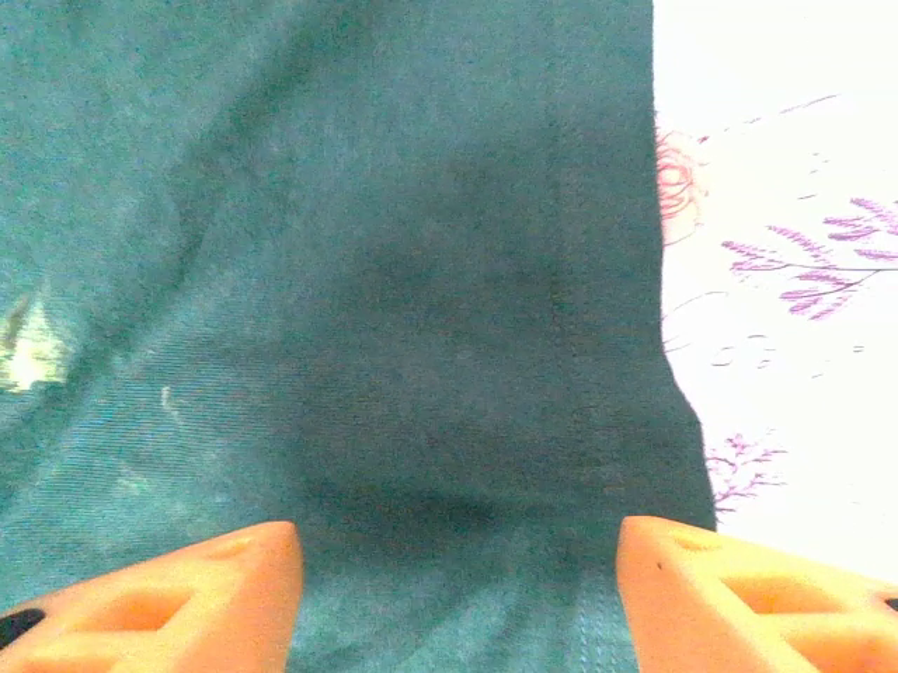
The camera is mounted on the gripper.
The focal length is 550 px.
Operator: How much approach distance remains between the fingertips and the hem at pixel [590, 421], in cm?
Robot: 2.9
Operator: alignment move for the hem at pixel [590, 421], in cm?
Robot: right: 2.8 / up: 0.6
